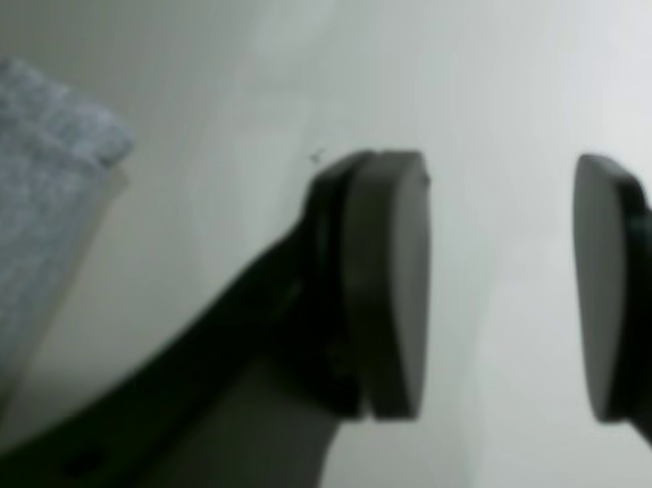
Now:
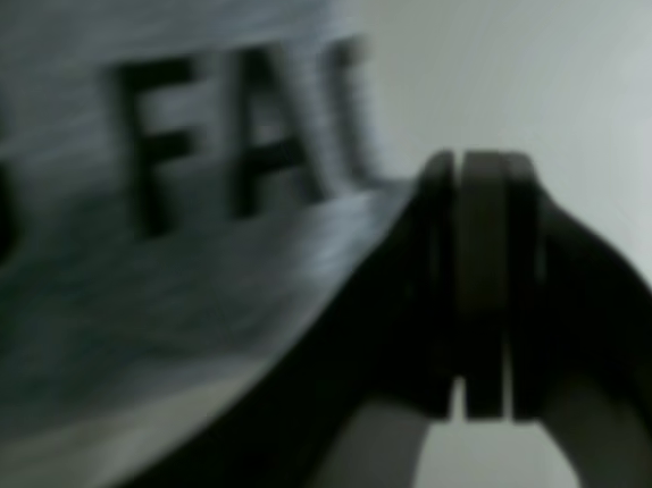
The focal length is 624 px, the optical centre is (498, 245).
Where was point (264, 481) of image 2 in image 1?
on the gripper
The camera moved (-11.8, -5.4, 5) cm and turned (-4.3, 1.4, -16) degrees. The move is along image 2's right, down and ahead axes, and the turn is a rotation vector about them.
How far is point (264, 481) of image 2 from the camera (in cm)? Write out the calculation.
Match in image 1: it moves with the camera, so can't triangulate
Depth ~ 5.4 cm
